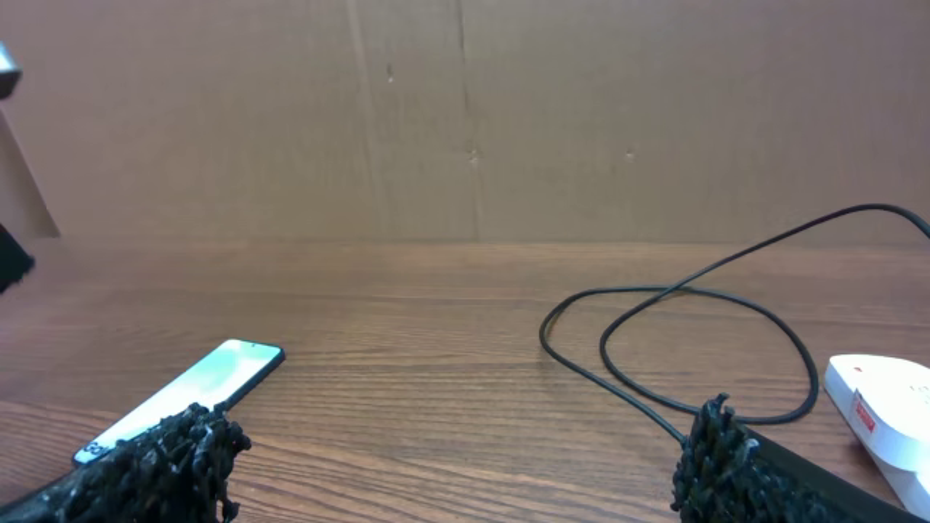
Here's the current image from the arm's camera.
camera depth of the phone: 17 inches.
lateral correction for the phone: Left: 8 inches.
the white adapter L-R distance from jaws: Right: 10 inches.
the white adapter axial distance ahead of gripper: 6 inches.
